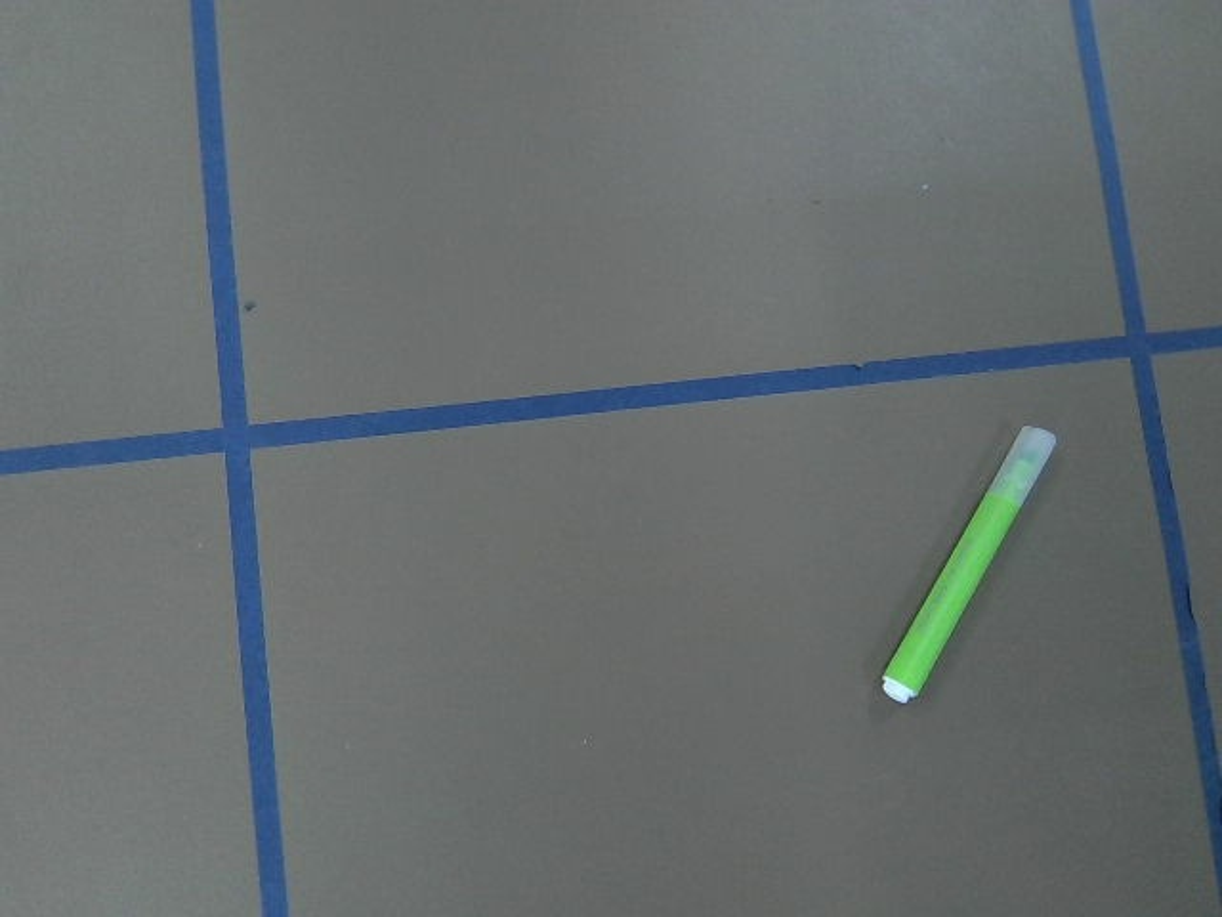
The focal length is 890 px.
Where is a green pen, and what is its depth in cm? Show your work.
Pixel: (957, 583)
Opposite edges: (893, 697), (1039, 431)
Apparent span = √((1039 − 893)² + (697 − 431)²) = 303 px
Actual span ≈ 13.4 cm
Distance from the camera = focal length × actual span ÷ apparent span = 890 × 13.4 ÷ 303 = 39.4 cm
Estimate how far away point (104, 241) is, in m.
0.374
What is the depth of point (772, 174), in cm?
40.2
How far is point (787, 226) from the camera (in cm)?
40.0
